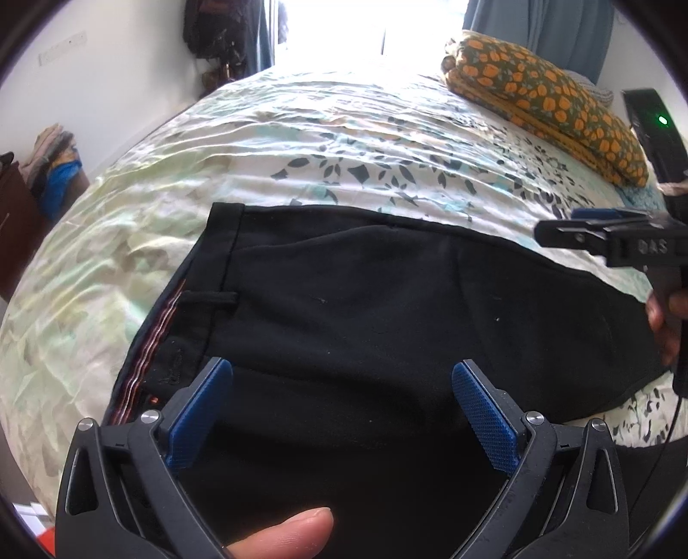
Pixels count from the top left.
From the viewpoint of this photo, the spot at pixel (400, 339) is 6 inches away.
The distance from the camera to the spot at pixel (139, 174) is 11 inches.
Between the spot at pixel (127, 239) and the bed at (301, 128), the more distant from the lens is the bed at (301, 128).
